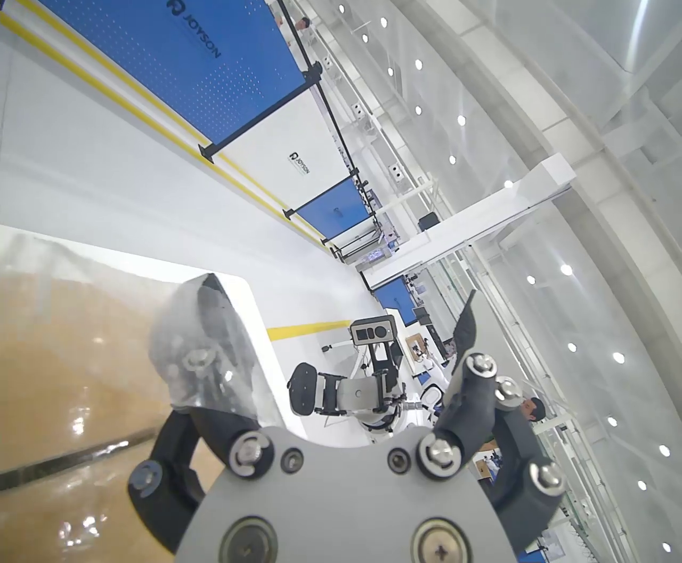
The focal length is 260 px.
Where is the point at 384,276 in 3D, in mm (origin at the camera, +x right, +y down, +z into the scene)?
(926, -117, 6079)

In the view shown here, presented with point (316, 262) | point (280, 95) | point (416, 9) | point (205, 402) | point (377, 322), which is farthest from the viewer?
point (416, 9)

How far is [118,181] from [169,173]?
1.493ft

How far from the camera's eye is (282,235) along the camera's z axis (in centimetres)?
308.7

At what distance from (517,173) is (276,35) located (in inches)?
227.39

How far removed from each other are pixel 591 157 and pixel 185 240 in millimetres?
6240

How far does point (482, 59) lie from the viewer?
485.6 centimetres

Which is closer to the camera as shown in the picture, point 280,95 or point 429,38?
point 280,95

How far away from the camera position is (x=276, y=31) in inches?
61.87

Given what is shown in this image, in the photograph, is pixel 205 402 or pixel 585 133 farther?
pixel 585 133

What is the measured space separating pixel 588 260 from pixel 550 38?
13.503 feet

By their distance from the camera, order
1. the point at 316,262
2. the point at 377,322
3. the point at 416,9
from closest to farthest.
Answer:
1. the point at 377,322
2. the point at 316,262
3. the point at 416,9

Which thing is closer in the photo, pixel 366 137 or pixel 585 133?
pixel 585 133

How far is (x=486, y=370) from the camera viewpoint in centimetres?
8.3

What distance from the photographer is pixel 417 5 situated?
547.0 cm

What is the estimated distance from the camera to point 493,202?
521.1 cm

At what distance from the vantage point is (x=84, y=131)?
3.724ft

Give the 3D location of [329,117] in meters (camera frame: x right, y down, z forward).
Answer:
(-0.161, -1.562, 2.377)

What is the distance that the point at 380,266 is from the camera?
6152 millimetres

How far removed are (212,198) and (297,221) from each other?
1807mm

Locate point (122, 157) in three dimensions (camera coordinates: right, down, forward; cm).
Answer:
(-122.1, -67.8, 130.6)

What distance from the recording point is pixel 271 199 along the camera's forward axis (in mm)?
3137

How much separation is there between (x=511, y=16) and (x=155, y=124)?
628.5 cm
